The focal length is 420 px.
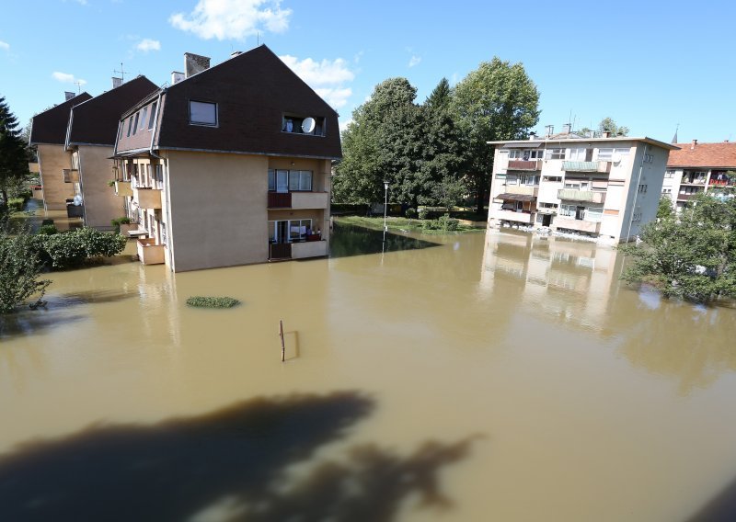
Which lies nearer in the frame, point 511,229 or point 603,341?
point 603,341

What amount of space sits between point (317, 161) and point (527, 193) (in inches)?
1076

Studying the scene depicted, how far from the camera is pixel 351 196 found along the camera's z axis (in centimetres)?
4672

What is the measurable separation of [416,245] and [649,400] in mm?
22769

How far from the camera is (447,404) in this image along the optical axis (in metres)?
10.3

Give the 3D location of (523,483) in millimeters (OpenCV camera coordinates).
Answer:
(2865, 4099, 7789)

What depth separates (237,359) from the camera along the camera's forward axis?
1195 centimetres

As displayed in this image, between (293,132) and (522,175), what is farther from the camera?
(522,175)

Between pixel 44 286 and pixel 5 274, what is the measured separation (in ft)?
5.31

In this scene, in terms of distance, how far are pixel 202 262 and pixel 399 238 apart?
18.4 metres

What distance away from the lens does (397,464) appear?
26.5 ft

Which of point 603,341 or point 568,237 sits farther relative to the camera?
point 568,237

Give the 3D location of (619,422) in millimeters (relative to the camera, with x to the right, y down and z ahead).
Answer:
(5931, 3806, 9992)

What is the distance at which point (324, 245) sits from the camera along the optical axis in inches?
1035

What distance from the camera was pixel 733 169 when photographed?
4831 cm

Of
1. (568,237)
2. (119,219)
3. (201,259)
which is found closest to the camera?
(201,259)

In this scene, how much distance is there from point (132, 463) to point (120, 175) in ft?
88.9

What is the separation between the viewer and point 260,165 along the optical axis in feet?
75.1

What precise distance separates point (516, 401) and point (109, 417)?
9.40 metres

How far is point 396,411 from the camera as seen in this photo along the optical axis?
9867 millimetres

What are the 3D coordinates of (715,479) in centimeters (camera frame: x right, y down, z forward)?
(671, 422, 819)

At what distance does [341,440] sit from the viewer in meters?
8.70

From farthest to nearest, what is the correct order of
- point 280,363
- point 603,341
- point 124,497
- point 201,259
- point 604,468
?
point 201,259, point 603,341, point 280,363, point 604,468, point 124,497
